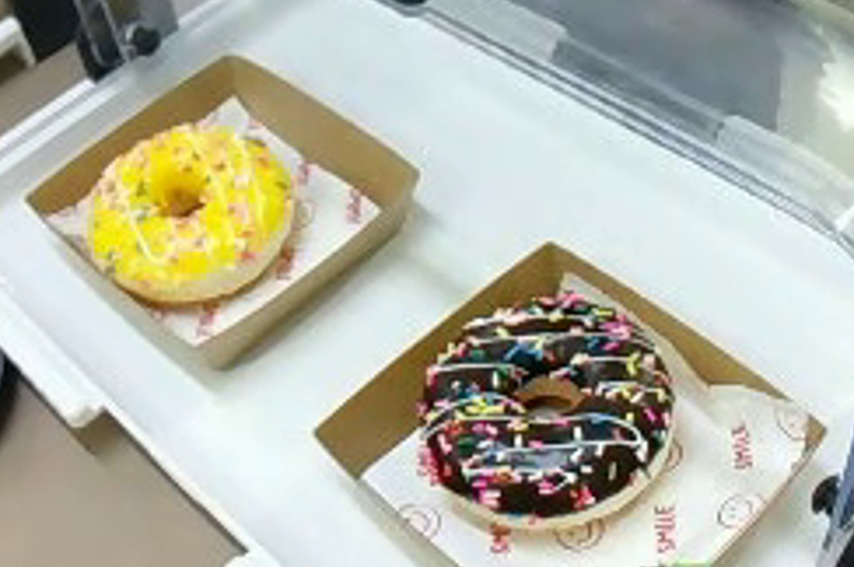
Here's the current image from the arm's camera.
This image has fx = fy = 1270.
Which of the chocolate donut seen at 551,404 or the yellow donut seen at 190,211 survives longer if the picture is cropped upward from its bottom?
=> The yellow donut.
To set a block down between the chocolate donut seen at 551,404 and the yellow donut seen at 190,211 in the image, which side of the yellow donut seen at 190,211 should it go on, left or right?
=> Right.
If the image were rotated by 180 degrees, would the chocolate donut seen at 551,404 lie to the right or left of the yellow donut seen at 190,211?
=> Left.
